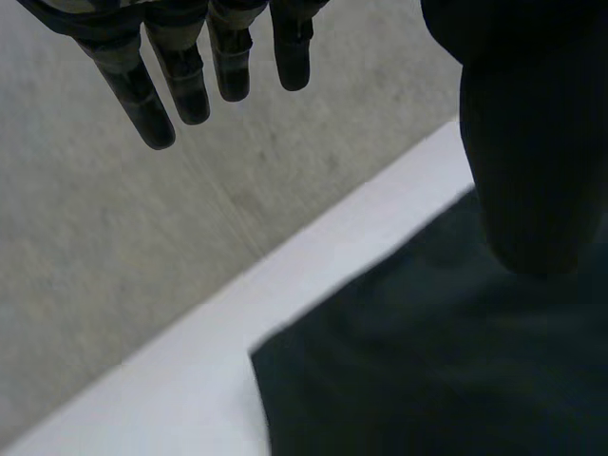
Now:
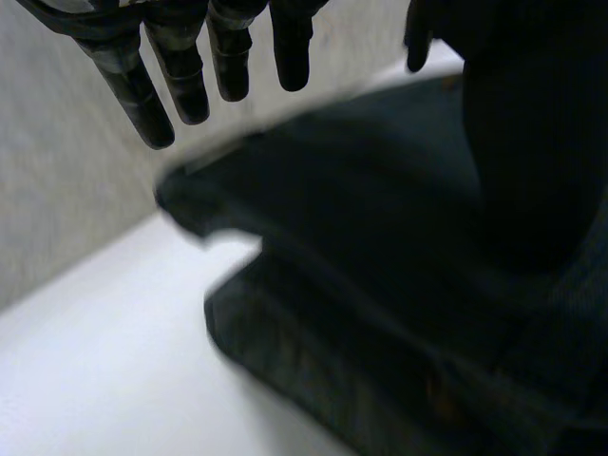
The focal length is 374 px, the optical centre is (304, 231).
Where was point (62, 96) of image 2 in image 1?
[183, 149]
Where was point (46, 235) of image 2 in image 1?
[169, 267]
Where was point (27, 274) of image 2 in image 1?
[154, 302]
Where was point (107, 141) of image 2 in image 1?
[217, 184]
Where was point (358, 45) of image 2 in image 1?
[425, 82]
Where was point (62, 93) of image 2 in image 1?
[183, 147]
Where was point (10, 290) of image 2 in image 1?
[142, 316]
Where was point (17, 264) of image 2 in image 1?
[147, 294]
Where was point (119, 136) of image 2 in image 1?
[226, 179]
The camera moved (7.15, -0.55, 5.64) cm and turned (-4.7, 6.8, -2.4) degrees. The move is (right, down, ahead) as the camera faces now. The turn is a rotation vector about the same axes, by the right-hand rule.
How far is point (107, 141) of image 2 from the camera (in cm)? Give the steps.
Match in image 1: (217, 184)
Lens distortion: small
Corrected for the turn = (217, 184) rotated by (4.7, -6.8, 2.4) degrees = (170, 145)
Disparity in x = 170 - 107 = 63 px
Pixels from centre = 170 - 304 = -134 px
Depth = (focal length * move right - pixels from centre * move ahead) / disparity = (374 * 7.15 - (-134) * 5.64) / 63 = (2674.1 - (-755.76)) / 63 = 3429.86 / 63 = 54.4 cm
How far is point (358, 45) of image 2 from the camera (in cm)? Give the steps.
Match in image 1: (425, 82)
Lens distortion: small
Corrected for the turn = (425, 82) rotated by (4.7, -6.8, 2.4) degrees = (388, 55)
Disparity in x = 388 - 358 = 30 px
Pixels from centre = 388 - 304 = 84 px
Depth = (focal length * move right - pixels from centre * move ahead) / disparity = (374 * 7.15 - 84 * 5.64) / 30 = (2674.1 - 473.76) / 30 = 2200.34 / 30 = 73.3 cm
